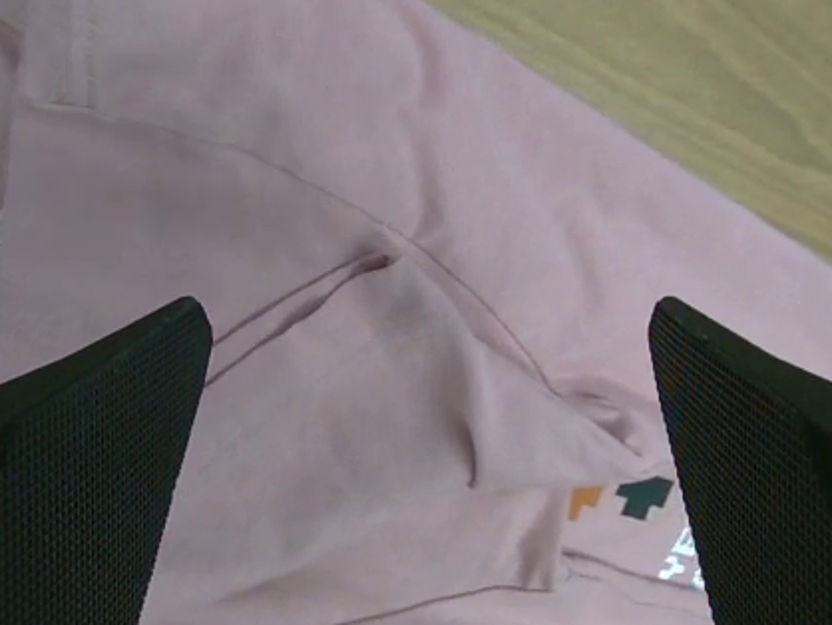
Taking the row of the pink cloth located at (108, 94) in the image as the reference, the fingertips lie below it.
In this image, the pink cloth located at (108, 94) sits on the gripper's left.
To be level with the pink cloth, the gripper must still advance 2.7 inches.
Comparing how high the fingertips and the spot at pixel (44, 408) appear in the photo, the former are higher.
